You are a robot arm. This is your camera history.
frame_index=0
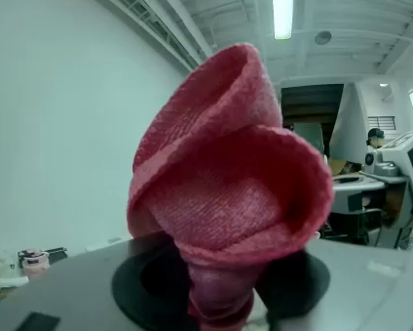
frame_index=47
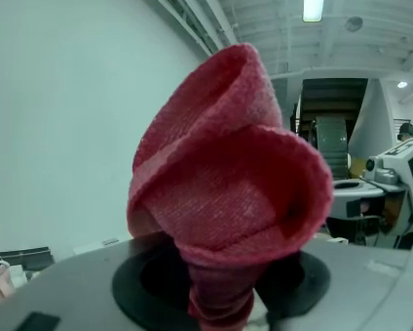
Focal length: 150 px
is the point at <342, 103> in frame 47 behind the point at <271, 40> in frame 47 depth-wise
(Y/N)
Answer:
Y
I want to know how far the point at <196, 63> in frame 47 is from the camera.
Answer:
~1.67 m
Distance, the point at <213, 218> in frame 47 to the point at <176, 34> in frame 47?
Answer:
~1.94 m
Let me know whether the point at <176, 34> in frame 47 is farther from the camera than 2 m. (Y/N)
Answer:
N
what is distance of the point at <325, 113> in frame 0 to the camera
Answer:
~2.68 m
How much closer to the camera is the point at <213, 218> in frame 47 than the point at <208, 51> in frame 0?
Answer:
1.45 m
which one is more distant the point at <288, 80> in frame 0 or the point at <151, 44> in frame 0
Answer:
The point at <288, 80> in frame 0
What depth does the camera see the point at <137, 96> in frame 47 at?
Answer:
~1.00 m
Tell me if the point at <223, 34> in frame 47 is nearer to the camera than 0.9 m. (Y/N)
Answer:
N
